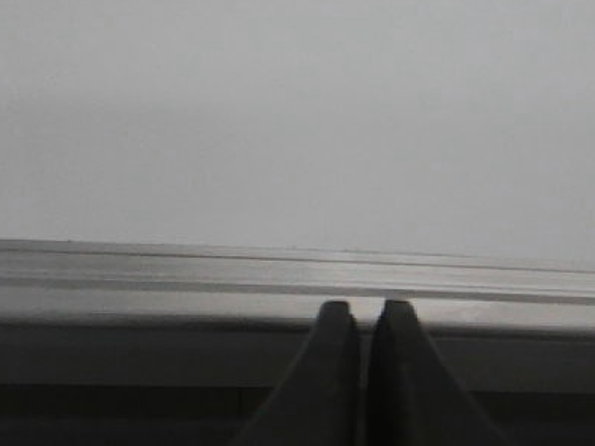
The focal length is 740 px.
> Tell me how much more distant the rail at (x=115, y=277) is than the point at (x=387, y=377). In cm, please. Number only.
8.7
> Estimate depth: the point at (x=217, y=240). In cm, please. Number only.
18.9
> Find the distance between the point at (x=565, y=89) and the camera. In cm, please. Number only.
19.4
